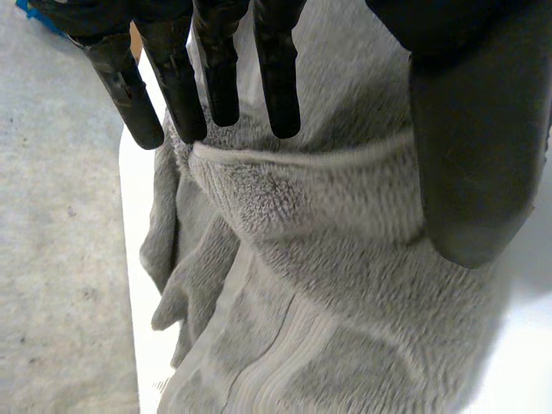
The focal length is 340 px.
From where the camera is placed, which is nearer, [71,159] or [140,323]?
[140,323]

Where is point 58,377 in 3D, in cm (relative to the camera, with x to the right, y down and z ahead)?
(-34.8, 26.7, 53.4)

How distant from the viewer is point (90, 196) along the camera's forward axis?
79.4 cm

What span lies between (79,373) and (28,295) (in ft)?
0.558

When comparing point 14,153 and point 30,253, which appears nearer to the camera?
point 30,253

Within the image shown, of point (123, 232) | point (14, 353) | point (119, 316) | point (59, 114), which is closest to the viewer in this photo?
point (14, 353)

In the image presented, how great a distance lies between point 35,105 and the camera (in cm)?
90.9

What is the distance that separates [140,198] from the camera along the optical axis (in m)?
0.651

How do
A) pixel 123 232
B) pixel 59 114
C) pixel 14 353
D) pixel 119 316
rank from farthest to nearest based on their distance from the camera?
pixel 59 114 > pixel 123 232 > pixel 119 316 > pixel 14 353

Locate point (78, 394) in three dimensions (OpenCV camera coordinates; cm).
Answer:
(-31.4, 29.2, 53.0)

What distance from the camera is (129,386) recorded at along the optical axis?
0.570 m

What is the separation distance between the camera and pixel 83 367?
55.7cm

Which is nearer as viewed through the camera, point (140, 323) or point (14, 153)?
point (140, 323)

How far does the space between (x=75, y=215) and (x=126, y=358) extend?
0.341 meters

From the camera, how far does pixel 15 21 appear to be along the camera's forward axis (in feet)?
3.694

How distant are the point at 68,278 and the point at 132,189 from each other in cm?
21.3

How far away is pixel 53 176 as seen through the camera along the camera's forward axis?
78.4 centimetres

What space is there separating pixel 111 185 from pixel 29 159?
18.4 centimetres

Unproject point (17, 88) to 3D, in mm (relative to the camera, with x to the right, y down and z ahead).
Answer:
(-712, -334, 922)

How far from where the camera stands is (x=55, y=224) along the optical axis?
707 millimetres

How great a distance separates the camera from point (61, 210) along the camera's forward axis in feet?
2.411

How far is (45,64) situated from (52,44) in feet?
0.466

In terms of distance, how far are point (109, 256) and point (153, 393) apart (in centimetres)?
32.4
